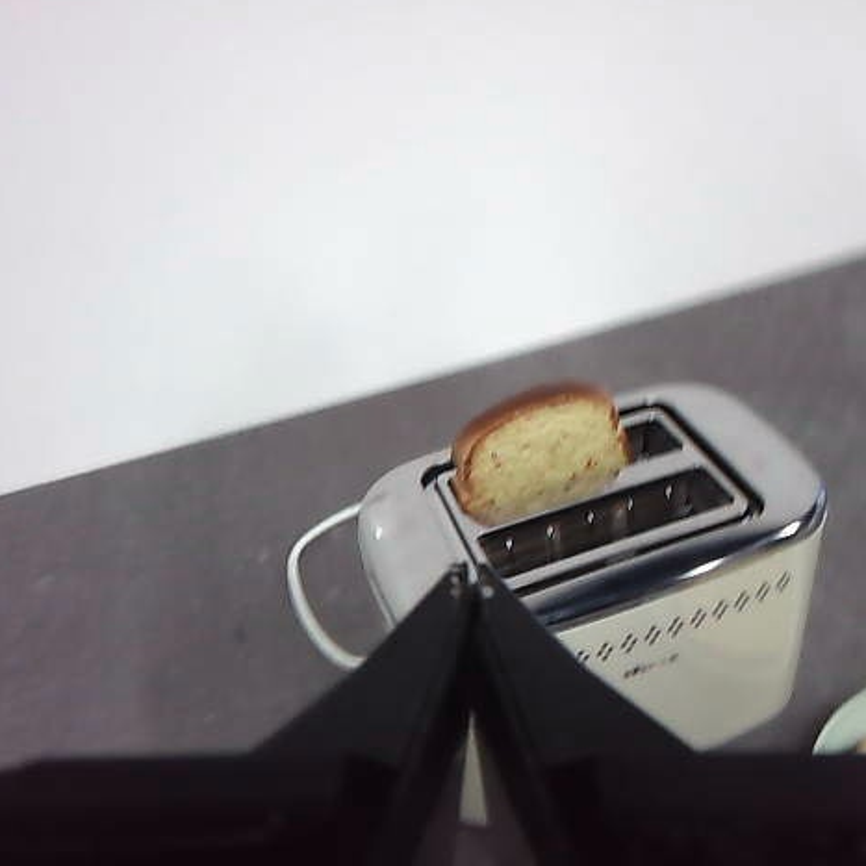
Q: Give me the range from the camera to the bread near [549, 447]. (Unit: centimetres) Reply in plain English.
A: The camera is separated from the bread near [549, 447] by 48.8 cm.
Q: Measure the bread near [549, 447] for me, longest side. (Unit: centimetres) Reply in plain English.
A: The span of the bread near [549, 447] along its longest direction is 10.2 cm.
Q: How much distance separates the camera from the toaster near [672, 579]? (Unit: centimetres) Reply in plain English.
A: The z-distance from the camera to the toaster near [672, 579] is 42.2 cm.
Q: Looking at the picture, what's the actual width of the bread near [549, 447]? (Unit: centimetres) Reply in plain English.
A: The real width of the bread near [549, 447] is roughly 6.8 cm.
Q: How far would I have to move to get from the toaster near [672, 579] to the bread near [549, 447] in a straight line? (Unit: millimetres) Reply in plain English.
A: The bread near [549, 447] lies at a distance from the toaster near [672, 579] of about 107 mm.
